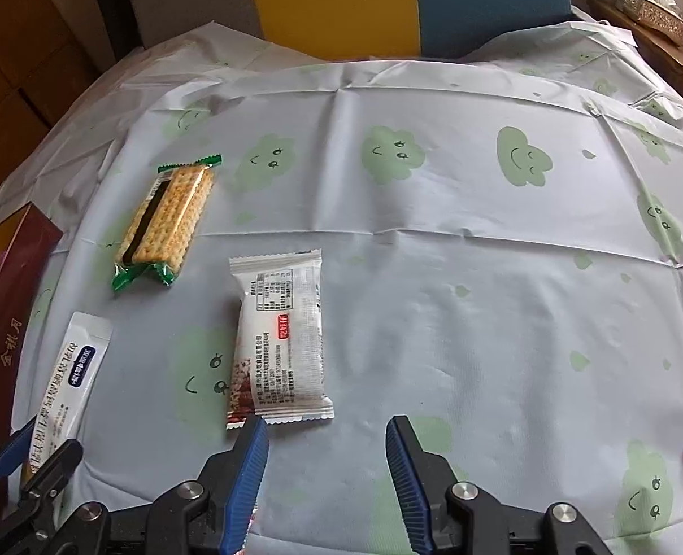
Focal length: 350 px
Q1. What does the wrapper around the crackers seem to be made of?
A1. Clear and green plastic

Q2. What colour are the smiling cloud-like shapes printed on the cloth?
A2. They are light green.

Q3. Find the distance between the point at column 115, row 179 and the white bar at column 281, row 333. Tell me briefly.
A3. 23 cm or so.

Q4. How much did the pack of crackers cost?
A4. Can't tell from the photo.

